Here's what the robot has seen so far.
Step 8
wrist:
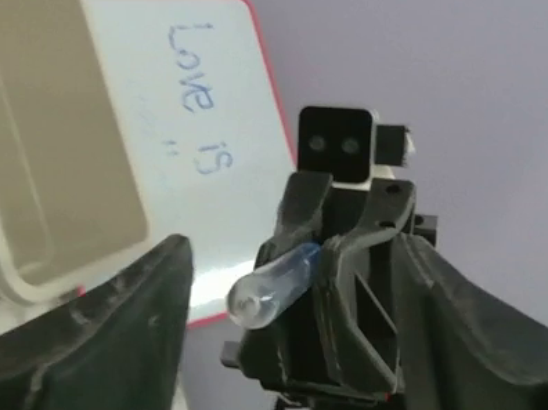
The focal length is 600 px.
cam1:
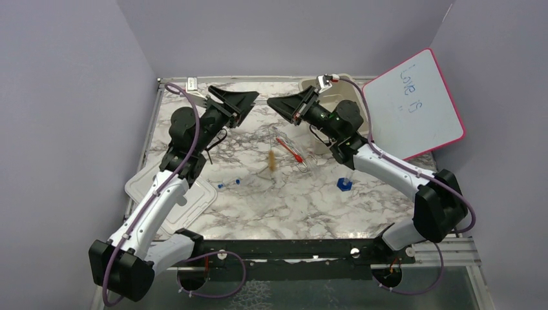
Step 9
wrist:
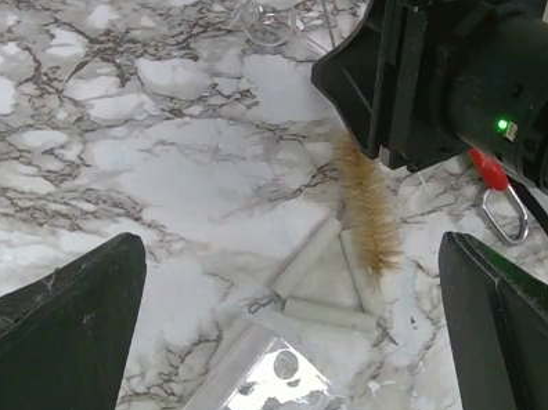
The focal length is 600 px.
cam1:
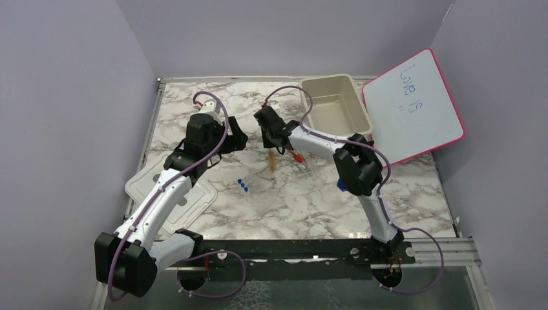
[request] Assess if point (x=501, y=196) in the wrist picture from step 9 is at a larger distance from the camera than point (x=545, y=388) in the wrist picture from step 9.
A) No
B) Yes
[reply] B) Yes
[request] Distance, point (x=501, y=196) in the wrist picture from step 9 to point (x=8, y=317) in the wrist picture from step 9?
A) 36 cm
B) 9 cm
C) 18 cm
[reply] A) 36 cm
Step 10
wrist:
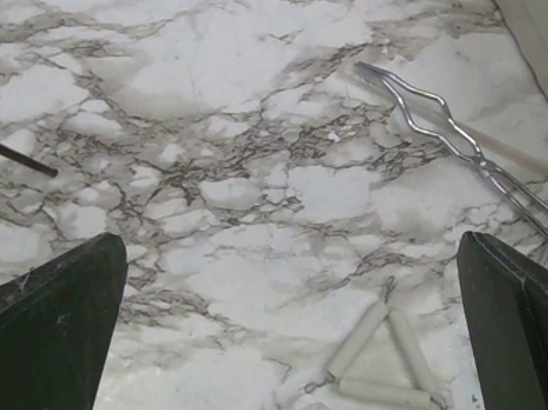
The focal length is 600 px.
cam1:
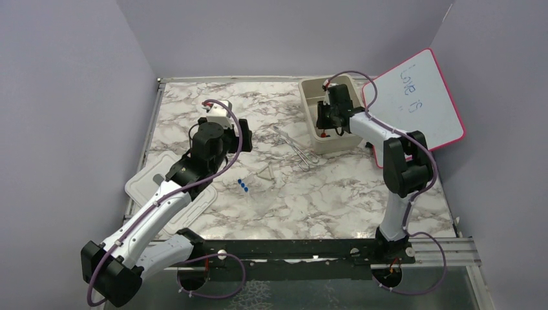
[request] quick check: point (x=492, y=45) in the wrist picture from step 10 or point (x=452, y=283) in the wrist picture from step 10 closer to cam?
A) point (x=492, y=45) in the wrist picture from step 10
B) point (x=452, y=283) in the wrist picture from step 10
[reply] B) point (x=452, y=283) in the wrist picture from step 10
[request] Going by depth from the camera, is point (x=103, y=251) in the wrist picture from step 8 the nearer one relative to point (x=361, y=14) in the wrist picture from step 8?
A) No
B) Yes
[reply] B) Yes
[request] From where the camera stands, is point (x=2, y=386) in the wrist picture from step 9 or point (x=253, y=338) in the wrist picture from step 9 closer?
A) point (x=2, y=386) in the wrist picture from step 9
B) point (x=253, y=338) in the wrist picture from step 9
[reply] A) point (x=2, y=386) in the wrist picture from step 9
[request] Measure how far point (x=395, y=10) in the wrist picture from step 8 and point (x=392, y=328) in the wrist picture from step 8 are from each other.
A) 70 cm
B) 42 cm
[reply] A) 70 cm
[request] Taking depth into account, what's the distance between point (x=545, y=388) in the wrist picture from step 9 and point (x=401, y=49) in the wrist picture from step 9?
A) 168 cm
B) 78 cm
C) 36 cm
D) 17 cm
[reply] D) 17 cm
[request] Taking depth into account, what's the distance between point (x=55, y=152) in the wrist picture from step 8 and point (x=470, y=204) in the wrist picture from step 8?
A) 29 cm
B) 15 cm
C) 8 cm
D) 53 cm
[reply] D) 53 cm
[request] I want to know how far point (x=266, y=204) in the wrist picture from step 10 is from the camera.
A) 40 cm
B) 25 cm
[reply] A) 40 cm
